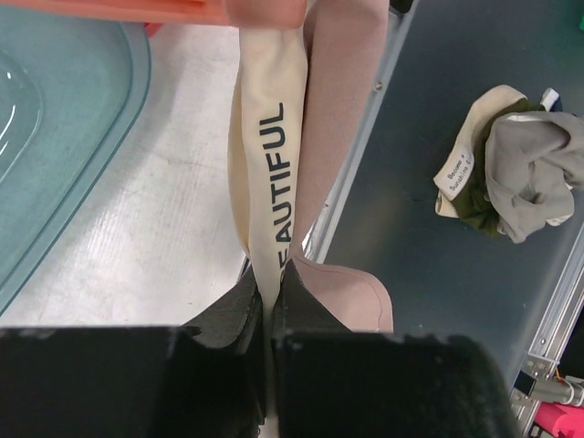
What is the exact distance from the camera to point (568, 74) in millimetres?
492

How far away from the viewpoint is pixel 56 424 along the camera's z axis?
0.03m

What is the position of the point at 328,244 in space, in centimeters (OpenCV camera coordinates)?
(4.6, 2.5, 42.8)

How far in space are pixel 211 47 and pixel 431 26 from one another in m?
0.26

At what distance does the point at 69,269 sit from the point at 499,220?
473mm

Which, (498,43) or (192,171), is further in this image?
(498,43)

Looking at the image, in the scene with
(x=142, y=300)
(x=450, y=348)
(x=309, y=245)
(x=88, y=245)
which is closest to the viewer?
(x=450, y=348)

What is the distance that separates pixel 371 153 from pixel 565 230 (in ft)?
1.23

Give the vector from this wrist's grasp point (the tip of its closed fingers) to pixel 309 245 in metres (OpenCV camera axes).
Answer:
(0.028, 0.010, 0.271)

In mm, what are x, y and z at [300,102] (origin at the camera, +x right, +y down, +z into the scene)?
(3, -30, 89)

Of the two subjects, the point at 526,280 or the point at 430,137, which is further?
the point at 526,280

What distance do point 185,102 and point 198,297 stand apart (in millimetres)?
203

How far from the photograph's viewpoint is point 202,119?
14.02 inches

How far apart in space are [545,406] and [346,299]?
2.230ft

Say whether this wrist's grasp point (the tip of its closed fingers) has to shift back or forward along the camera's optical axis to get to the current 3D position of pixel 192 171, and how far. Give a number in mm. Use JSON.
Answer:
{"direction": "forward", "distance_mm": 214}

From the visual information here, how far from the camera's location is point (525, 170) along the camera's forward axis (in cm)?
40.7

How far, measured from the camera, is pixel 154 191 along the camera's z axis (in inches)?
13.99

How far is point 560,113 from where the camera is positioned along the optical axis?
0.42 meters

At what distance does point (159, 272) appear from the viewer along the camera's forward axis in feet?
1.22

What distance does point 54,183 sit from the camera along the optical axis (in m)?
0.33

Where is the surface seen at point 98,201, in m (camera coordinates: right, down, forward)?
(-0.184, -0.021, 0.341)

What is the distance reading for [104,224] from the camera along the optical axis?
13.65 inches

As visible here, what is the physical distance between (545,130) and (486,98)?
0.08 metres

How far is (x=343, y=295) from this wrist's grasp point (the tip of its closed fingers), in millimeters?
47

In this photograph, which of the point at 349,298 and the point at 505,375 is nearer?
the point at 349,298

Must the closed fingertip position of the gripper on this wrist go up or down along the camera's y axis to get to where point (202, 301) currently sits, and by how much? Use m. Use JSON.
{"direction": "down", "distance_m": 0.069}

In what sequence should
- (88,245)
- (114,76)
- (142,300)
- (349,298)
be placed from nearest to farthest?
1. (349,298)
2. (114,76)
3. (88,245)
4. (142,300)
